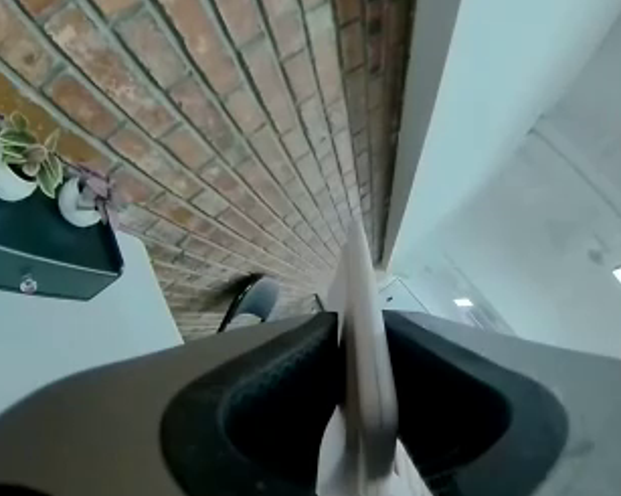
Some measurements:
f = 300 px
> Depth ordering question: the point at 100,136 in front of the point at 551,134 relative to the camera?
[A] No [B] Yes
B
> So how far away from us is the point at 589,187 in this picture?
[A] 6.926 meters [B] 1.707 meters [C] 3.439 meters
B
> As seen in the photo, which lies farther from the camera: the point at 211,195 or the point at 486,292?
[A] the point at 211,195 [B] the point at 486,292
B
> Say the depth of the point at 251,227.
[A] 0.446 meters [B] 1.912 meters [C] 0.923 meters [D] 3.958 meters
C
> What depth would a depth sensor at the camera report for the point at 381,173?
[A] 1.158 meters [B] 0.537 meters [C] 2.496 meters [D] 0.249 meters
A
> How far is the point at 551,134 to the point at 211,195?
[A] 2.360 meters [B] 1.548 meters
A
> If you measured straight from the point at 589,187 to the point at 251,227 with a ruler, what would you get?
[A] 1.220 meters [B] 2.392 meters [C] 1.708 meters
B
